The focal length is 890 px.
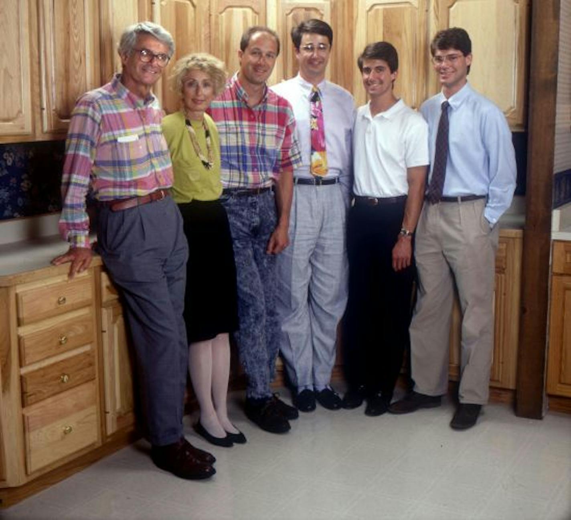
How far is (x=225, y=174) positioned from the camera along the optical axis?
3.41 metres

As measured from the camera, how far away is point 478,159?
3523 millimetres

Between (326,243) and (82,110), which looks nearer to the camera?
(82,110)

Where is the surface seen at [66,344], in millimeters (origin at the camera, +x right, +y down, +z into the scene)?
(-749, 290, 3039)

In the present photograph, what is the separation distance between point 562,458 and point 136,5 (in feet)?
7.76

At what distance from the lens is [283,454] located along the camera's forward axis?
3340mm

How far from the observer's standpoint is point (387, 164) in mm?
3625

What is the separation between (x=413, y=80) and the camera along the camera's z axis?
402 centimetres

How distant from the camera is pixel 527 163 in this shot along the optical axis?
3.58 m

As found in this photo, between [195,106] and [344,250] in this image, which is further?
[344,250]

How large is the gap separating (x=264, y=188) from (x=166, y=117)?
0.50 m

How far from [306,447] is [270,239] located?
0.83 m

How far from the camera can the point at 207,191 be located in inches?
128

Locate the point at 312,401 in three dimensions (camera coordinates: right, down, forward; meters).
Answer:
(0.12, 0.61, 3.81)

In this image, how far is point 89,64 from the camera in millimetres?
3281

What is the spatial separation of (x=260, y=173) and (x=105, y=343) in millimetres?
884

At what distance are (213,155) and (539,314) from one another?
4.90 feet

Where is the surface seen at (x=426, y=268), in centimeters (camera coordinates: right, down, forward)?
(58, 4, 367)

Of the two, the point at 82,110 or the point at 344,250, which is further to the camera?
the point at 344,250

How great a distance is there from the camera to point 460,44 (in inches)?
137

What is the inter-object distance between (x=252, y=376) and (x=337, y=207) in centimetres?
79
